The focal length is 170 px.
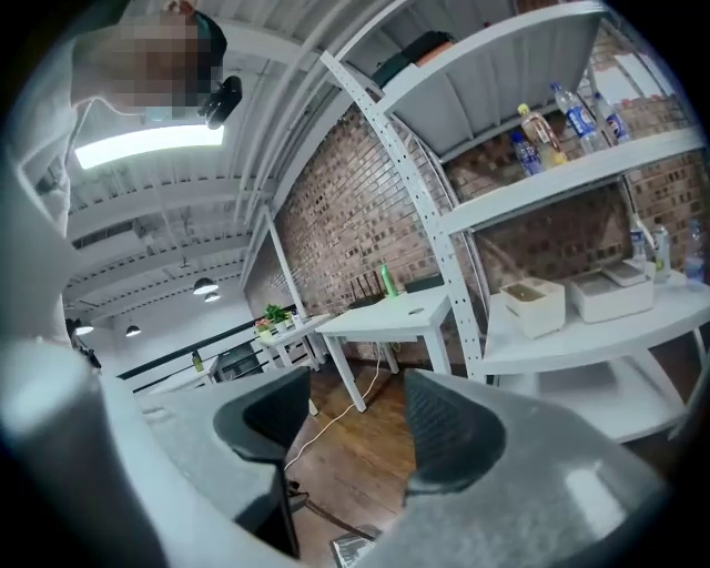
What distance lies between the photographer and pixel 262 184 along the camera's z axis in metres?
1.781

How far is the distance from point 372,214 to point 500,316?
3.430 ft

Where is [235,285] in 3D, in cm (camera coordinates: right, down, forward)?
(-383.4, 6.2, 471.9)

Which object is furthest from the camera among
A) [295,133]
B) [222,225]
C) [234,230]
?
[234,230]

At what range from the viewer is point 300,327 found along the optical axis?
1.348m

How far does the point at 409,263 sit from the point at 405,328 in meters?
0.643

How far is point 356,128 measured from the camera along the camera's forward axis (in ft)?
3.455

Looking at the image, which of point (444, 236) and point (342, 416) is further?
point (342, 416)

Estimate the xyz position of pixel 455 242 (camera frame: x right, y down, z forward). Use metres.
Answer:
(0.578, -0.241, 0.888)

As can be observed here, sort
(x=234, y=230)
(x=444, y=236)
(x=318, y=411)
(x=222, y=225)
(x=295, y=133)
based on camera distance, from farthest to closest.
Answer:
(x=234, y=230)
(x=222, y=225)
(x=295, y=133)
(x=318, y=411)
(x=444, y=236)

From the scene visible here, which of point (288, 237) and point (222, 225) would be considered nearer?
point (288, 237)

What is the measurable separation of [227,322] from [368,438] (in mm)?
5259

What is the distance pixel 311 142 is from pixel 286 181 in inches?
24.82

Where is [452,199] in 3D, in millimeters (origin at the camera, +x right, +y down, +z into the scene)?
(517, -457, 784)

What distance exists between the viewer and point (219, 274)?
13.699 ft

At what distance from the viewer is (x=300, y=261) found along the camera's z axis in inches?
84.30

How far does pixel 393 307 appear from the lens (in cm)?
85.6

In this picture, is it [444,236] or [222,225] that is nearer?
[444,236]

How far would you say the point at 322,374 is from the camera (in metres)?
1.914

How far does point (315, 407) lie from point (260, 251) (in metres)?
3.114

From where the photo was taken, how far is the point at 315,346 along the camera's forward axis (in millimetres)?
2241

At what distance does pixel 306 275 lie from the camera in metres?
2.126

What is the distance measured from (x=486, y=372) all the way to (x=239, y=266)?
5.863 metres
